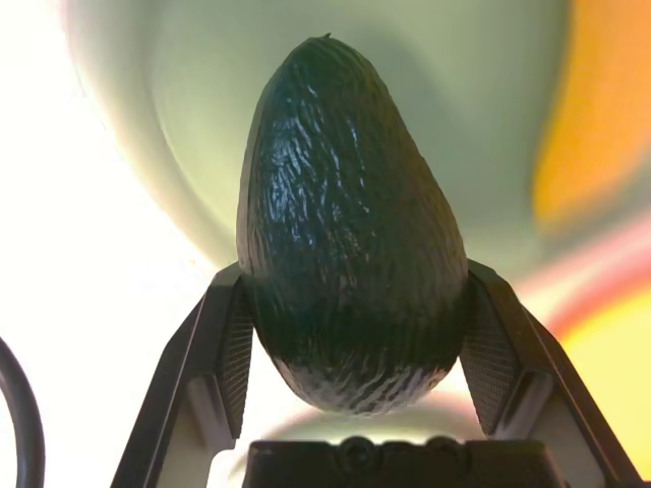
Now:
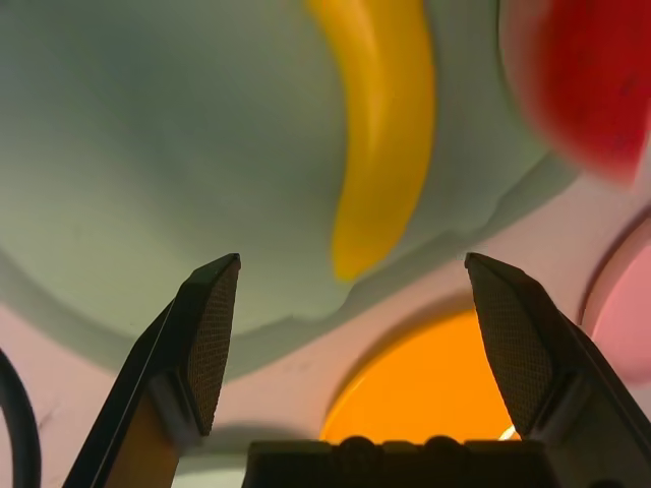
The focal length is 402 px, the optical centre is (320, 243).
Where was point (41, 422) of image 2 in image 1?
hidden
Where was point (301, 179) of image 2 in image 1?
[499, 123]
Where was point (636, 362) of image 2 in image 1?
out of view
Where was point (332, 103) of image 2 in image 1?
[544, 21]
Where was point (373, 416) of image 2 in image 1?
hidden
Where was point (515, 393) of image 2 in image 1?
on the gripper
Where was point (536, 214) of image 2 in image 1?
out of view
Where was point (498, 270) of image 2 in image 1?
on the gripper
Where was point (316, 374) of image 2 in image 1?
hidden
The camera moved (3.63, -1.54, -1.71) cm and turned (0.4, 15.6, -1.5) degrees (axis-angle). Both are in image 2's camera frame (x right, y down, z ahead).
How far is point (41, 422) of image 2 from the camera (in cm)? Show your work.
Match in image 1: hidden, so can't triangulate
Depth by eye ≈ 21.6 cm
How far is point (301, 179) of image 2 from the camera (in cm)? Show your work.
Match in image 1: (499, 123)
Lens distortion: small
Without the rotation = (499, 123) rotated by (-0.4, -15.6, 1.5) degrees = (382, 138)
Shift in x = 382 − 301 = 81 px
Pixels from centre = 382 − 320 = 62 px
Depth = (focal length × move right − pixels from centre × move ahead) ÷ shift = (402 × 3.63 − 62 × (-1.71)) ÷ 81 = (1459.26 − (-106.02)) ÷ 81 = 1565.28 ÷ 81 = 19.3 cm
